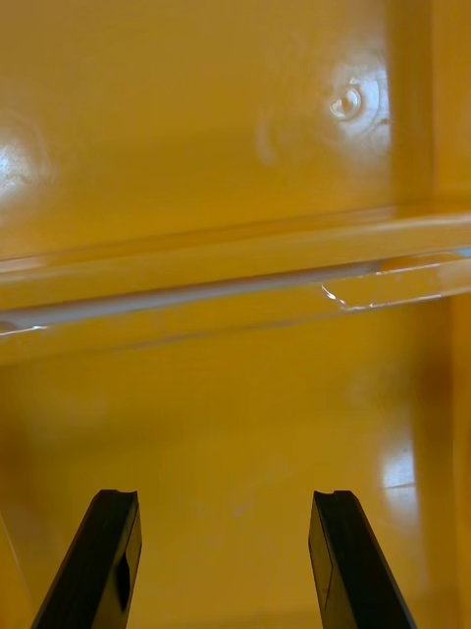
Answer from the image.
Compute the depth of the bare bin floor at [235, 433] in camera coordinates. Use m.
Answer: About 0.244 m
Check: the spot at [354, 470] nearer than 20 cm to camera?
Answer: No
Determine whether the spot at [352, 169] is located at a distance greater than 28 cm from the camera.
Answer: No
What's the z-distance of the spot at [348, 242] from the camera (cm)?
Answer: About 15.4 cm
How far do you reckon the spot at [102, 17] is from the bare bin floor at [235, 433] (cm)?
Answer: About 23.9 cm
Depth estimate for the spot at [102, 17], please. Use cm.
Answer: About 19.1 cm
